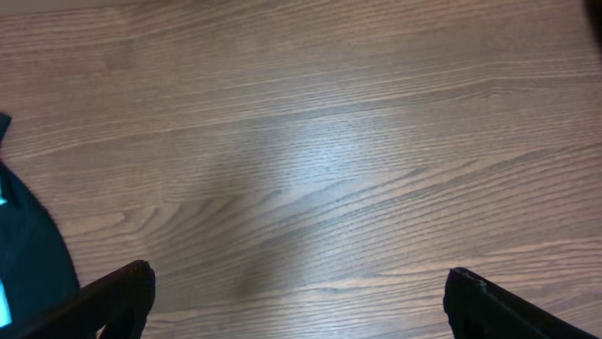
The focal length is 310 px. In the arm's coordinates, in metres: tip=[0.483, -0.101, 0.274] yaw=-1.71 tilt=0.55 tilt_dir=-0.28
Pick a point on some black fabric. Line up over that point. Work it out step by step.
Black fabric: at (39, 278)
Going straight down, the gripper lands at: (281, 219)
Offset right in the image ≈ -0.273 m
Offset up in the image ≈ -0.069 m
Image right, in the arm's axes = (cos(yaw), sin(yaw)) = (cos(-1.71), sin(-1.71)) = (-0.139, -0.990)
Image up, in the arm's axes = (-sin(yaw), cos(yaw)) = (0.990, -0.139)
Move = offset right × image right + offset up × image up = -0.273 × (-0.139, -0.990) + (-0.069) × (0.990, -0.139) = (-0.030, 0.280) m
Target = tip + move = (0.483, -0.101) + (-0.030, 0.280) = (0.453, 0.179) m
Distance to move = √((-0.030)² + 0.280²) = 0.282 m
Lined up before the move (within 0.02 m)? 0.282 ≥ 0.02, so no
